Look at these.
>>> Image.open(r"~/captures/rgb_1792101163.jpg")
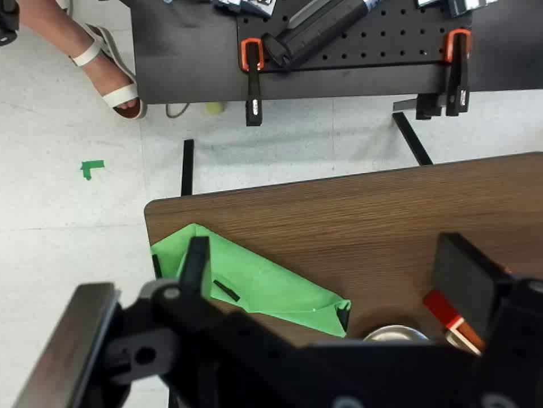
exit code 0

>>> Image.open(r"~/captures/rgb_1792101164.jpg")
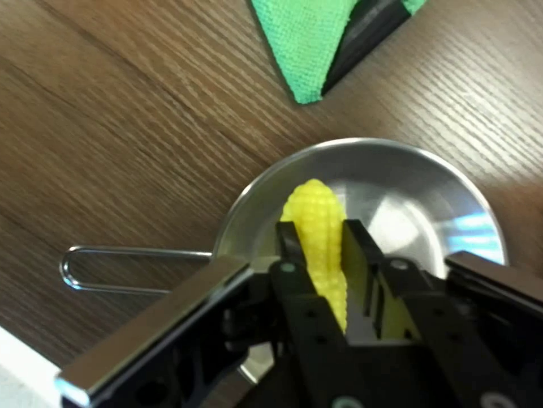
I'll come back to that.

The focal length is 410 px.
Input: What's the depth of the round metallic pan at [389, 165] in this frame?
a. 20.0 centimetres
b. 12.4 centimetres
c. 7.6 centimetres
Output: a
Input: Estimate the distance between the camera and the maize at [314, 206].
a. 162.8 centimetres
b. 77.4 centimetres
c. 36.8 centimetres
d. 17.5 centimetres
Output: d
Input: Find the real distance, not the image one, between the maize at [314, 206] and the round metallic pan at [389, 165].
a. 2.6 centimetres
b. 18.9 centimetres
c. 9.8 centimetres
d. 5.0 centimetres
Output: d
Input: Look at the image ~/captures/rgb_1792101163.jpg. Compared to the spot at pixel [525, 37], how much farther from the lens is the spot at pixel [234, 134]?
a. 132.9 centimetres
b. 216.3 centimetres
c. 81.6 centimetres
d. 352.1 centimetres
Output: c
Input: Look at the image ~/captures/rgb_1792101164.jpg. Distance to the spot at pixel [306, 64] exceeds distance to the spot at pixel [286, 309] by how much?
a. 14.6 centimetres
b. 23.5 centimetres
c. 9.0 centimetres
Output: c
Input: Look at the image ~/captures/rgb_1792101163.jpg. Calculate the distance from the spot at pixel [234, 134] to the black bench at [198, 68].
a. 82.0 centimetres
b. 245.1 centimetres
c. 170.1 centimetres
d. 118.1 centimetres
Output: a
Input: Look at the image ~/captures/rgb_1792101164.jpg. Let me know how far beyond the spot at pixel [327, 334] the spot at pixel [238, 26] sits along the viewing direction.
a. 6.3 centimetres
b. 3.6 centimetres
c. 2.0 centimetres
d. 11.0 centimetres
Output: d
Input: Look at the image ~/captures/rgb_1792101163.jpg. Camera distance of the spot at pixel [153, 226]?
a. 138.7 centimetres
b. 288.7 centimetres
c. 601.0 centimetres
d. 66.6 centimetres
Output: d
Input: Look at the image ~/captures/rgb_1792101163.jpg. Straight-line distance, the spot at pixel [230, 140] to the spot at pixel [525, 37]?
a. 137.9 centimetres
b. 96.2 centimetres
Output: b
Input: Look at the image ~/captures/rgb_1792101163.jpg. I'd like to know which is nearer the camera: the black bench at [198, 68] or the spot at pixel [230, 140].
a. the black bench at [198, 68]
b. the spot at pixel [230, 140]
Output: a
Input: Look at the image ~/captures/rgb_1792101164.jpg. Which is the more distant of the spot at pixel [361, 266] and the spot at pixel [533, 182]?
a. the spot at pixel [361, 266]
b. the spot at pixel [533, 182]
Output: b
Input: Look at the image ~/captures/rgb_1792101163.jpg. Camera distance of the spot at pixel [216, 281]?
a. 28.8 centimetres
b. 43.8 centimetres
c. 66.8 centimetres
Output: c
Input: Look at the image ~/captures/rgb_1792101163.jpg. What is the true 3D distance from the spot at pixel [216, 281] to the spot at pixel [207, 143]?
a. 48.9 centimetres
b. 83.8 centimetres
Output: b
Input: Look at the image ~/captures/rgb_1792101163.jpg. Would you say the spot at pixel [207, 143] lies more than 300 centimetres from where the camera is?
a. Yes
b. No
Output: b
